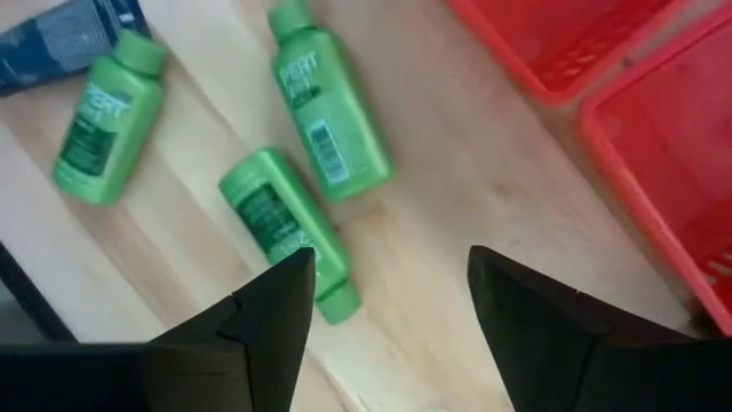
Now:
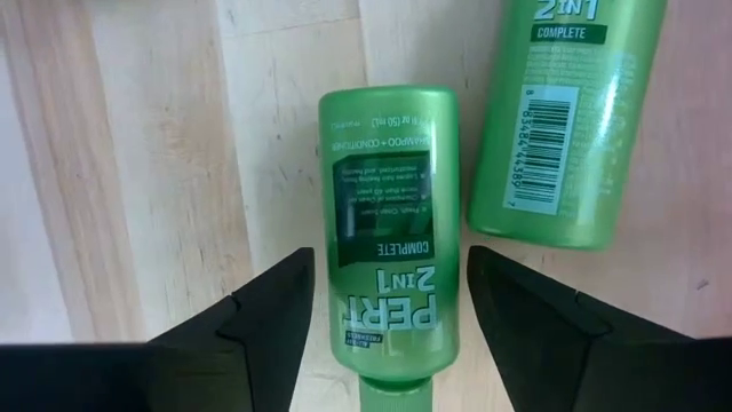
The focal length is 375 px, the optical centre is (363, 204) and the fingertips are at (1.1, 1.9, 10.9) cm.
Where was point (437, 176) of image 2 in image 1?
[280, 191]
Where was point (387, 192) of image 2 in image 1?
[261, 210]
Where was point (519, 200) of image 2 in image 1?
[333, 178]
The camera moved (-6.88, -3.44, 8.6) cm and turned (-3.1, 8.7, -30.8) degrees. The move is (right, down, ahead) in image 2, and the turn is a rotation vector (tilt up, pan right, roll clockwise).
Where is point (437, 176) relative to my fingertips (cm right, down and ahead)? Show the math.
Match in image 1: (280, 191)
Lens distortion: small
With the camera's turn undone = (280, 191) rotated by (3.1, -8.7, 30.8) degrees = (245, 112)
Parallax in x = 245 - 437 = -192 px
Pixels from centre = 245 - 363 = -118 px
Depth = (focal length * move right - pixels from centre * move ahead) / parallax = (375 * (-6.88) - (-118) * 8.6) / (-192) = (-2580 - (-1014.8)) / (-192) = -1565.2 / (-192) = 8.2 cm
Right of the camera = (x - centre x) * depth / focal length = (437 - 363) * 8.2 / 375 = 1.6 cm
Down from the camera = (y - centre y) * depth / focal length = (176 - 204) * 8.2 / 375 = -0.6 cm
Offset = (right, down, depth) - fingertips = (1.6, -0.6, 8.2) - (1.1, 1.9, 10.9) = (0.5, -2.5, -2.7) cm
Would the fingertips close on that exact spot? no
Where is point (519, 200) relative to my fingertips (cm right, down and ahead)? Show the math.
Match in image 1: (333, 178)
Lens distortion: small
With the camera's turn undone = (333, 178) rotated by (3.1, -8.7, 30.8) degrees = (301, 130)
Parallax in x = 301 - 519 = -218 px
Pixels from centre = 301 - 363 = -62 px
Depth = (focal length * move right - pixels from centre * move ahead) / parallax = (375 * (-6.88) - (-62) * 8.6) / (-218) = (-2580 - (-533.2)) / (-218) = -2046.8 / (-218) = 9.4 cm
Right of the camera = (x - centre x) * depth / focal length = (519 - 363) * 9.4 / 375 = 3.9 cm
Down from the camera = (y - centre y) * depth / focal length = (200 - 204) * 9.4 / 375 = -0.1 cm
Offset = (right, down, depth) - fingertips = (3.9, -0.1, 9.4) - (1.1, 1.9, 10.9) = (2.8, -2.0, -1.5) cm
Would the fingertips close on that exact spot? no
